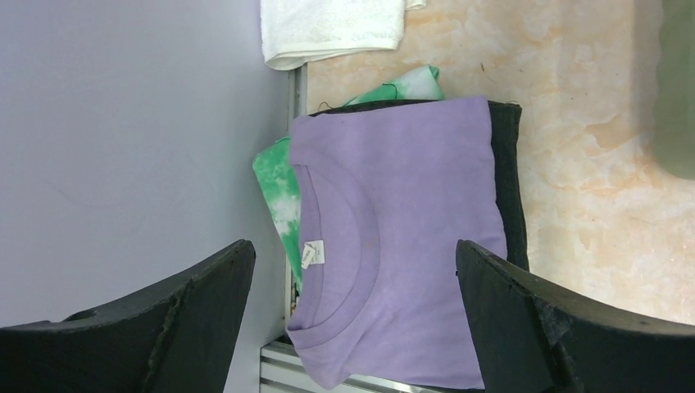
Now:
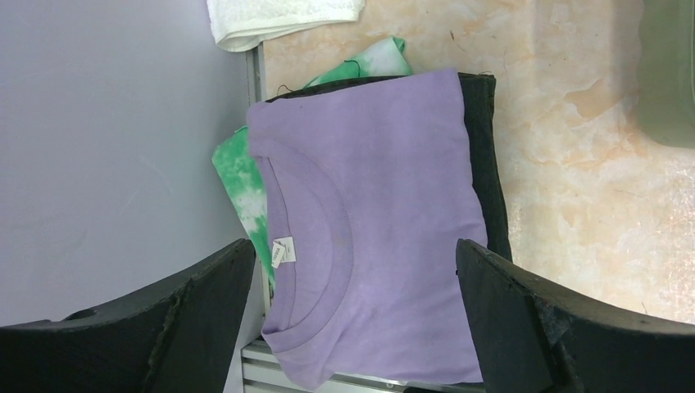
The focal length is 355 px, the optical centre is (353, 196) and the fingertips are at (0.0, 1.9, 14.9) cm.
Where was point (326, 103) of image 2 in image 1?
[366, 120]
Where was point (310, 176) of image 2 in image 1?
[345, 185]
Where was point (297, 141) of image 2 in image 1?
[336, 152]
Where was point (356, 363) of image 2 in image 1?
[373, 365]
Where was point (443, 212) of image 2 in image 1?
[467, 225]
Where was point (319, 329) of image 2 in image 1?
[341, 330]
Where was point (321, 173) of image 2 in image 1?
[356, 182]
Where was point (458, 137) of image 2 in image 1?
[485, 157]
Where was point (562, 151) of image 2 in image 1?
[581, 177]
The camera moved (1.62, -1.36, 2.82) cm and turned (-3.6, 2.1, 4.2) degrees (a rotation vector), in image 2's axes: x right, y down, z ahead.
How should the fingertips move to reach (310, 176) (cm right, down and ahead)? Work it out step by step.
Same point in image 1: (345, 185)
Lens distortion: small
Without the rotation = (345, 185) rotated by (3.6, -2.1, -4.2) degrees = (330, 164)
Shift in x = 330 - 310 = 20 px
Pixels from centre = 330 - 353 = -23 px
Depth = (focal length * move right - pixels from centre * move ahead) / shift = (355 * 1.62 - (-23) * 2.82) / 20 = (575.1 - (-64.86)) / 20 = 639.96 / 20 = 32.0 cm
Right of the camera = (x - centre x) * depth / focal length = (310 - 353) * 32.0 / 355 = -3.9 cm
Down from the camera = (y - centre y) * depth / focal length = (176 - 196) * 32.0 / 355 = -1.8 cm
Offset = (right, down, depth) - fingertips = (-3.9, -1.8, 32.0) - (0.0, 1.9, 14.9) = (-3.9, -3.7, 17.1) cm
Between the fingers? no
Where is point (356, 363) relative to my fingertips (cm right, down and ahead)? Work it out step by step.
Same point in image 1: (373, 365)
Lens distortion: small
Without the rotation = (373, 365) rotated by (3.6, -2.1, -4.2) degrees = (371, 337)
Shift in y = 337 - 363 = -26 px
Pixels from centre = 337 - 196 = 141 px
Depth = (focal length * move down - pixels from centre * move ahead) / shift = (355 * (-1.36) - 141 * 2.82) / (-26) = (-482.8 - 397.62) / (-26) = -880.42 / (-26) = 33.9 cm
Right of the camera = (x - centre x) * depth / focal length = (356 - 353) * 33.9 / 355 = 0.3 cm
Down from the camera = (y - centre y) * depth / focal length = (363 - 196) * 33.9 / 355 = 15.9 cm
Offset = (right, down, depth) - fingertips = (0.3, 15.9, 33.9) - (0.0, 1.9, 14.9) = (0.3, 14.0, 19.0) cm
Between the fingers? no
